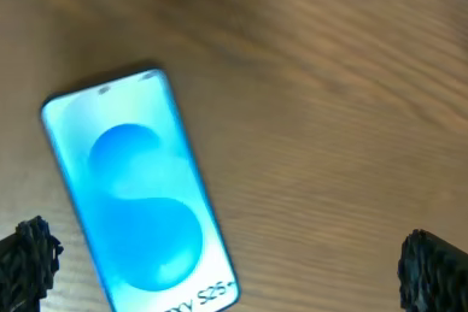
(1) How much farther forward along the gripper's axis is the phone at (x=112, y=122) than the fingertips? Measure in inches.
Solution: 5.3
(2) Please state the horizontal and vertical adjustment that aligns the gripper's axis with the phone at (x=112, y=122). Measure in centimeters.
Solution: left 6.7 / down 3.4
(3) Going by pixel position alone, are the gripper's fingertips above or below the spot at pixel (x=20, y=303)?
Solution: above
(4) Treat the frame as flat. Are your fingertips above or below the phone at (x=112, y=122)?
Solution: below
